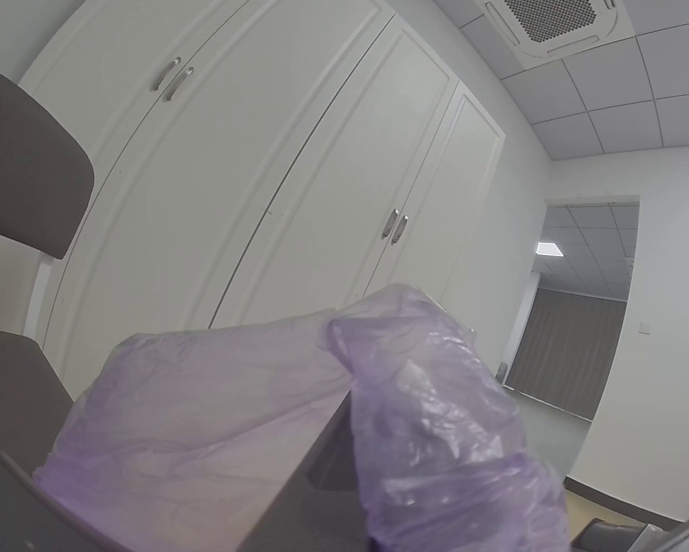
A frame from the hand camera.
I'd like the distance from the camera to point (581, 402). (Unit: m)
Roughly 4.423 metres.
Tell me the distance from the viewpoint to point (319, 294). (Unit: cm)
86.5 centimetres, roughly.
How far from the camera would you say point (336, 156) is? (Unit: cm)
Estimated at 80.6 centimetres.
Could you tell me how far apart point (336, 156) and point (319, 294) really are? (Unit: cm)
My estimate is 41.9 centimetres.
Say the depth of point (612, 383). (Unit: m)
Somewhere near 1.480 metres.
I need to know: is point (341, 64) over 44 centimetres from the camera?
yep
